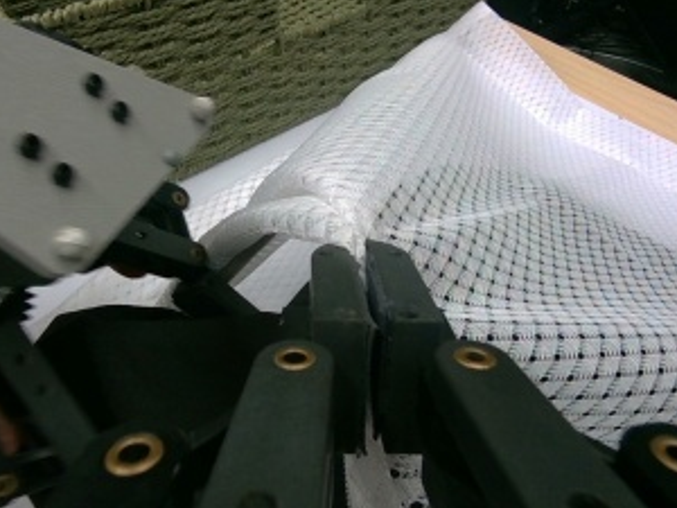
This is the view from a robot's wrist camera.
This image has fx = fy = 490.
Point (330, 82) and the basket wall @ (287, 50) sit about 55 mm from each other.
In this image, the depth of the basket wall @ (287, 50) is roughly 325 mm.
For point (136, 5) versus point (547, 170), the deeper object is point (547, 170).
